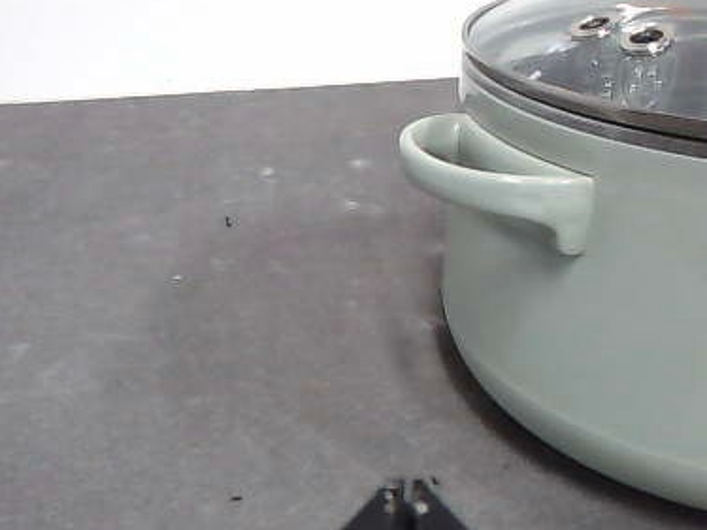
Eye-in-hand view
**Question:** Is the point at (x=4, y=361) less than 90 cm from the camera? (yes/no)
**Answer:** yes

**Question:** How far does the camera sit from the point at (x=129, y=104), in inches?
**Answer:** That's 29.1 in.

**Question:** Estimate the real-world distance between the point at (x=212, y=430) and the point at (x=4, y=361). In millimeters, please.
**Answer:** It comes to 113 mm.

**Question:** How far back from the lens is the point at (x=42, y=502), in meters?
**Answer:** It's about 0.306 m away.

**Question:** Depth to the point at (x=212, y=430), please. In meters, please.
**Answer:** Roughly 0.340 m from the viewpoint.

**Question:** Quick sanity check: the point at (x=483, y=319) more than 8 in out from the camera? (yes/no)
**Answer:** yes

